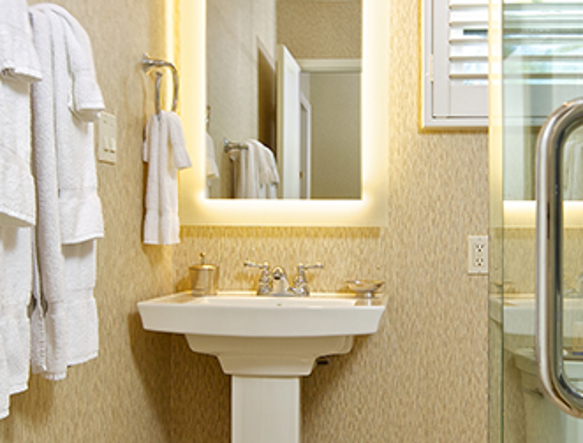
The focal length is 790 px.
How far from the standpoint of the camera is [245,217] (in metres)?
2.42

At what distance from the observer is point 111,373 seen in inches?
75.4

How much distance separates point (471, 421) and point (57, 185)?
4.81 feet

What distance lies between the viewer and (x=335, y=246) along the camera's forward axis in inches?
93.8

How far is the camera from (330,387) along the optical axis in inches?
92.9

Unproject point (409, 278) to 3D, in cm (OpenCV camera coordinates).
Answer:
(35, 17, 235)

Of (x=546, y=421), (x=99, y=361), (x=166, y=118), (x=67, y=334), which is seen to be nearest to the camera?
(x=546, y=421)

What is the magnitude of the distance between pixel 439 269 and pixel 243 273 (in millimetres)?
590

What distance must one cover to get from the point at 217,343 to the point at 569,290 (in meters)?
1.33

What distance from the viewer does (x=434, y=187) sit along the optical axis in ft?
7.72

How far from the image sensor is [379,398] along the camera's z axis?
7.67 ft

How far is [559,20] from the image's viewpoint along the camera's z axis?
881 mm

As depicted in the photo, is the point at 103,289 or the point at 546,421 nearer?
the point at 546,421

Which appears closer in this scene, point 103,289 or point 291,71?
point 103,289

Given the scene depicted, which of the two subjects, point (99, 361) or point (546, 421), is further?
point (99, 361)

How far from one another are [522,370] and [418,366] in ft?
4.65

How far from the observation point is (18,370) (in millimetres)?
1215

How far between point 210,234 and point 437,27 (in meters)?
0.91

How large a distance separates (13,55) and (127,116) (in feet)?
2.99

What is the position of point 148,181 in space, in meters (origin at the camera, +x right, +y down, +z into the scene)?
(-0.38, -0.10, 2.16)

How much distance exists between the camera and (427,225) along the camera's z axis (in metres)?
2.35

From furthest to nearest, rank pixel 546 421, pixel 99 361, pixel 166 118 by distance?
pixel 166 118
pixel 99 361
pixel 546 421

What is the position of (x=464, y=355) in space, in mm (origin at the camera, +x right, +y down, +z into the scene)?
(515, 402, 2309)
